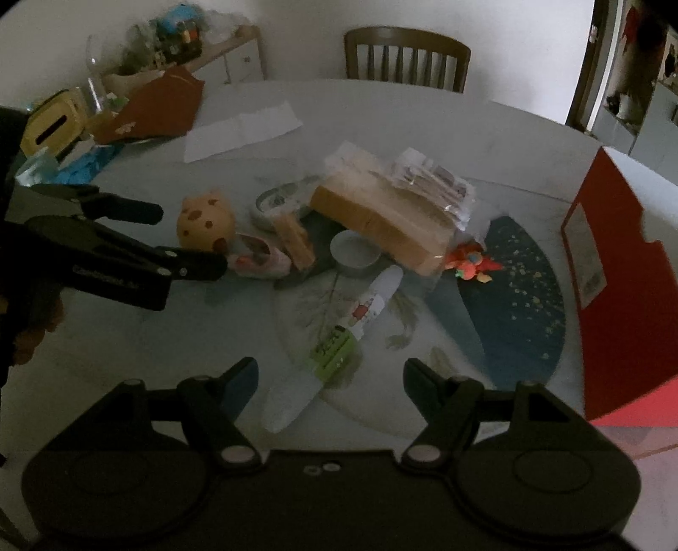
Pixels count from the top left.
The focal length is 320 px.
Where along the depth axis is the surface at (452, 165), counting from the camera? From the lens, the surface at (452, 165) is about 32.3 cm away.
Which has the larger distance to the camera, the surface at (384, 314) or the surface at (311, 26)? In terms of distance to the camera, between the surface at (384, 314) and the surface at (311, 26) the larger belongs to the surface at (311, 26).
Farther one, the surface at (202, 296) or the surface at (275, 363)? Of the surface at (202, 296) and the surface at (275, 363), the more distant from the viewpoint is the surface at (202, 296).
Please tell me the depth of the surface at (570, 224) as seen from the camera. The distance between the lens and the surface at (570, 224) is 23.7 cm.
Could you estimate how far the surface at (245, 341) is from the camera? The camera depth at the surface at (245, 341) is 21.2 cm.
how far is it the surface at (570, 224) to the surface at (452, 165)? distance from the surface at (570, 224) to the surface at (452, 165) is roughly 15.0 cm
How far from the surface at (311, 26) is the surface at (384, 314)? Between the surface at (384, 314) and the surface at (311, 26), the distance is 118.1 cm.
